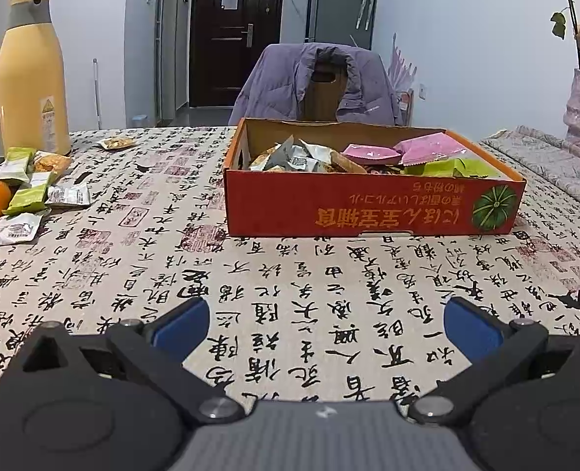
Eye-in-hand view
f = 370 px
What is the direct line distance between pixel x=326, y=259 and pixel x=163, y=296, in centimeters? 15.1
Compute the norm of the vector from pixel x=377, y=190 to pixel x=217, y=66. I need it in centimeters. 474.4
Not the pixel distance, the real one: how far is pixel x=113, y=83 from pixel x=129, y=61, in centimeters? 22.8
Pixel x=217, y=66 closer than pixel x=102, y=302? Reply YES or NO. NO
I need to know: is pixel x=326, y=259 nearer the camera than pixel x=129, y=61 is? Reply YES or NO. YES
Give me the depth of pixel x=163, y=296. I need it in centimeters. 28.5
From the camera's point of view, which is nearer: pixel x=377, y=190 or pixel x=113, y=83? pixel x=377, y=190
